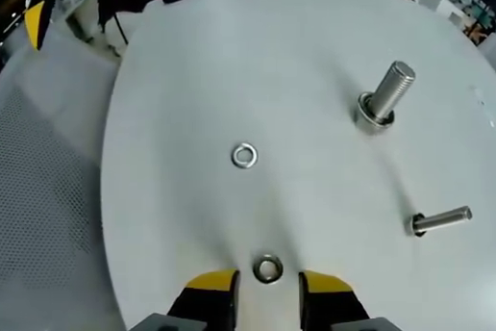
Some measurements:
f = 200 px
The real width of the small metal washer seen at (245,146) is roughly 1.9 cm.
